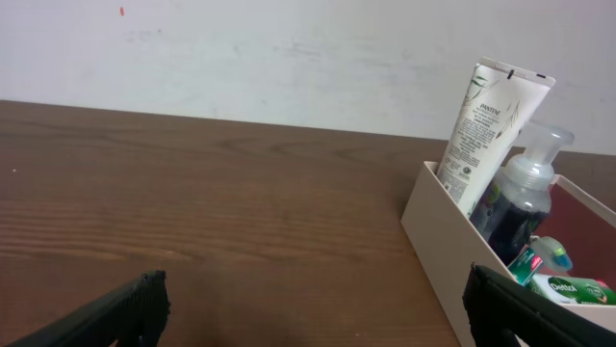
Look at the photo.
<question>I need the approach-axis distance from the fingertips to the green soap packet located at <563, 289>.</question>
<answer>The green soap packet located at <563, 289>: 0.154 m.</answer>
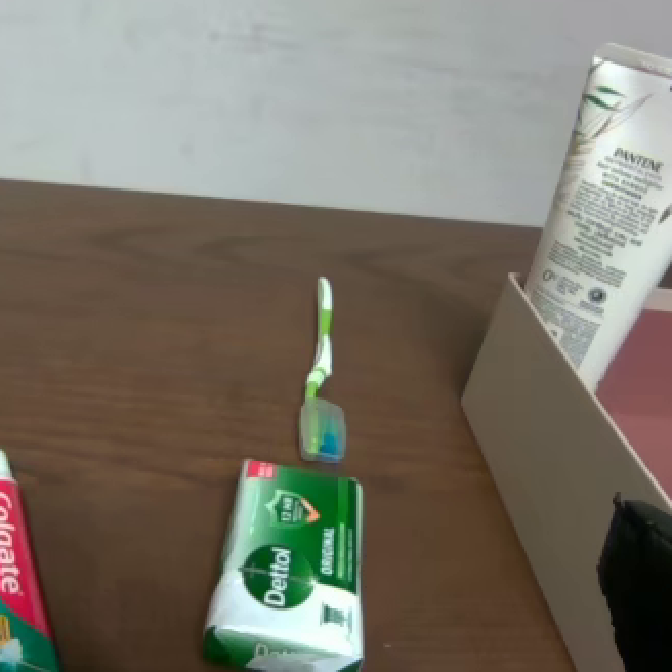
<question>I need the approach-axis distance from the fingertips to the toothpaste tube located at <11, 621>.</question>
<answer>The toothpaste tube located at <11, 621>: 0.090 m.</answer>
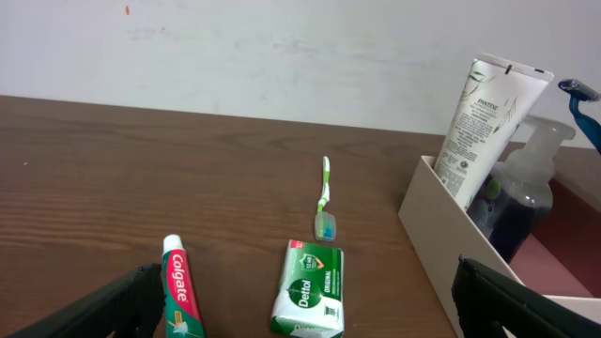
<question>I need the approach-axis distance from the fingertips to the toothpaste tube located at <182, 311>.</question>
<answer>The toothpaste tube located at <182, 311>: 0.092 m.</answer>
